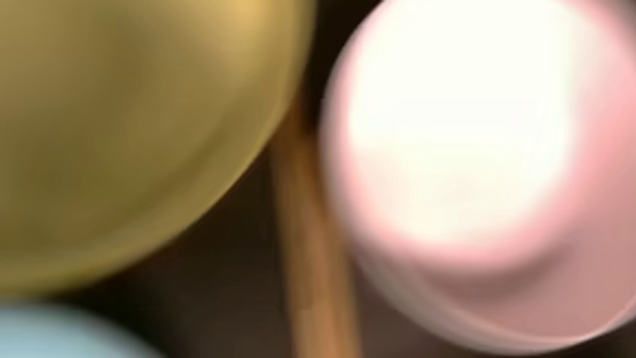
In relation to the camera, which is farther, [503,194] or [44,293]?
[503,194]

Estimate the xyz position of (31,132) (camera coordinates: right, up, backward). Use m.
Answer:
(-0.085, 0.013, -0.219)

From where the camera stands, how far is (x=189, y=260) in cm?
22.2

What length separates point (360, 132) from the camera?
0.742ft

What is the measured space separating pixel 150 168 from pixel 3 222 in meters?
0.04

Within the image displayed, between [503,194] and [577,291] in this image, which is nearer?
[577,291]

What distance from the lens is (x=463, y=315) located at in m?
0.20

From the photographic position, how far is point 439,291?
0.22 meters

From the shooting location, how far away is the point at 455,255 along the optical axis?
9.46 inches

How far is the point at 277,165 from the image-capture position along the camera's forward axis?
0.770 feet

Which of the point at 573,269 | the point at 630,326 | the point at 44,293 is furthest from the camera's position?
the point at 630,326

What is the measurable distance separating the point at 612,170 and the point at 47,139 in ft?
0.60

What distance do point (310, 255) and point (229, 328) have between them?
0.03 m

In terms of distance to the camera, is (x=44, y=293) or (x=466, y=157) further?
(x=466, y=157)

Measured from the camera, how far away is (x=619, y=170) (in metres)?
0.24

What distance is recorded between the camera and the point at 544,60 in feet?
0.80

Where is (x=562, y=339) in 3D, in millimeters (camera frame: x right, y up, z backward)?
(67, -44, -189)

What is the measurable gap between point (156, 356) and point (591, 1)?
0.574 ft

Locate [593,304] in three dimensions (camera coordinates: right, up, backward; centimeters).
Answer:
(8.2, -3.7, -20.6)

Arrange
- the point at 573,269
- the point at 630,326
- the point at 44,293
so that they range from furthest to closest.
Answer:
1. the point at 630,326
2. the point at 573,269
3. the point at 44,293

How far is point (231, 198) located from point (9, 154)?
0.216 ft

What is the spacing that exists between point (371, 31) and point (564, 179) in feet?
0.32

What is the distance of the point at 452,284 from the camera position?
22.8cm
